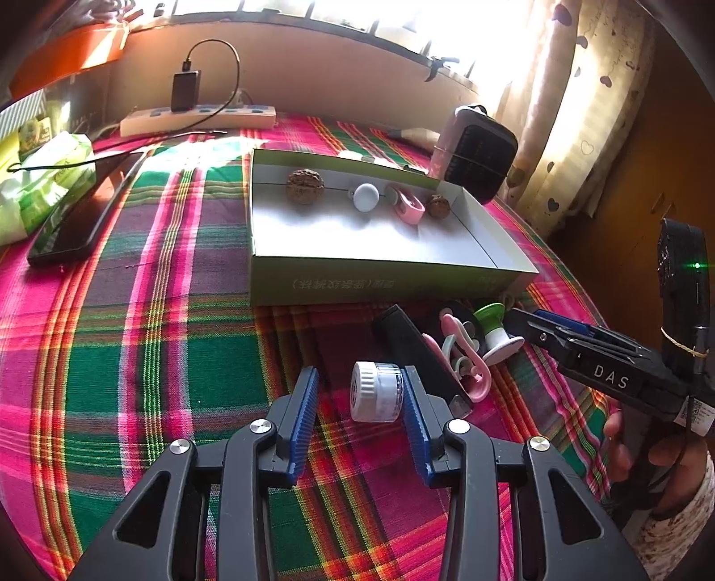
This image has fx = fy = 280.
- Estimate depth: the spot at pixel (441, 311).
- 15.6 centimeters, roughly.
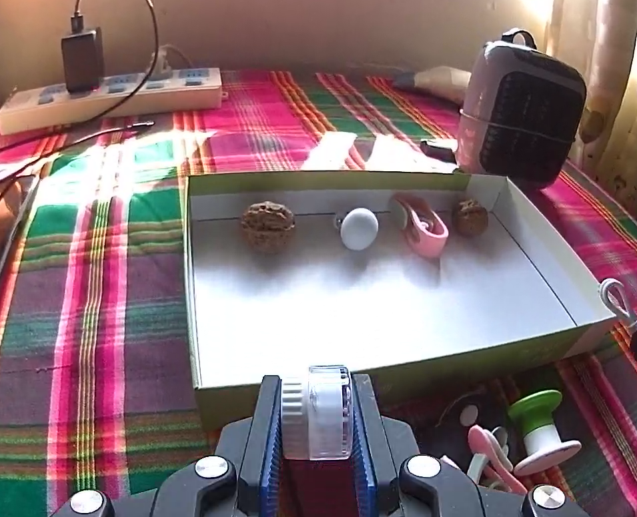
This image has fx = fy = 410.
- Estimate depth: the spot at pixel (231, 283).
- 22.2 centimeters, roughly.
